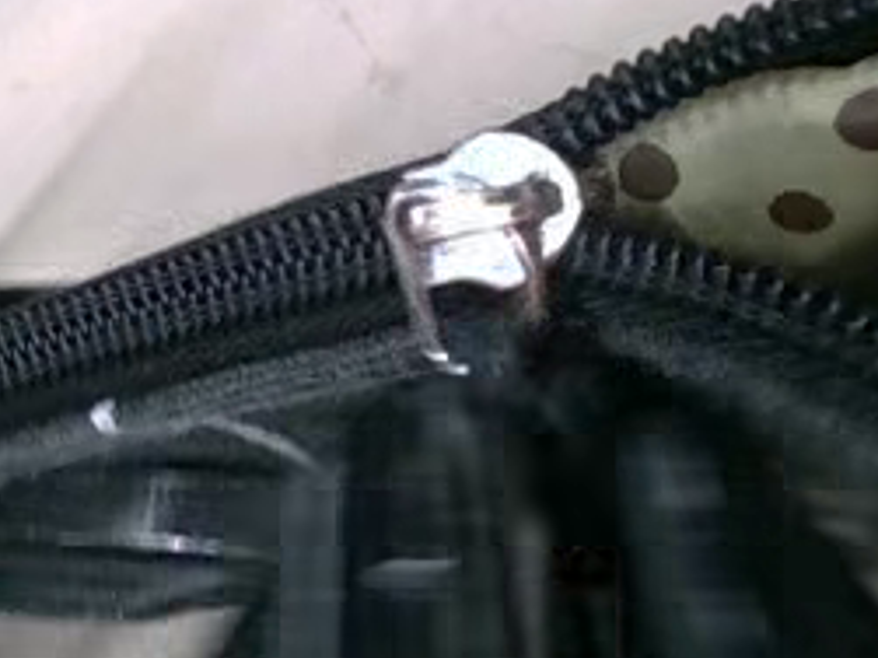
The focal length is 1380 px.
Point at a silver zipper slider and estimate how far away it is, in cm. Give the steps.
Position in the image: (480, 215)
Edge pixels: (404, 289), (580, 196)
Size in pixels = √((580 − 404)² + (289 − 196)²) = 199 px
Physical size ≈ 1.2 cm
Distance from the camera = focal length × physical size ÷ size in pixels = 1380 × 1.2 ÷ 199 = 8.3 cm
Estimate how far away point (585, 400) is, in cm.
8.3
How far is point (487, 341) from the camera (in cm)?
8.3
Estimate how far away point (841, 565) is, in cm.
7.3
